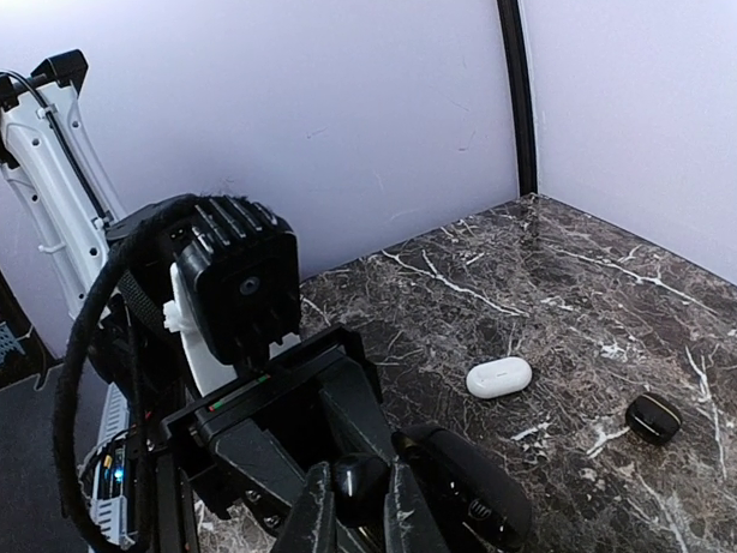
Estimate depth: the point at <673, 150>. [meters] 0.471 m
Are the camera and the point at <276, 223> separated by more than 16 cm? no
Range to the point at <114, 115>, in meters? 0.490 m
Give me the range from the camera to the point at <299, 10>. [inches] 20.9 in
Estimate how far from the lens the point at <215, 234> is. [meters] 0.110 m
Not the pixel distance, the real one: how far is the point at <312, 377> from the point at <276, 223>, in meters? 0.073 m
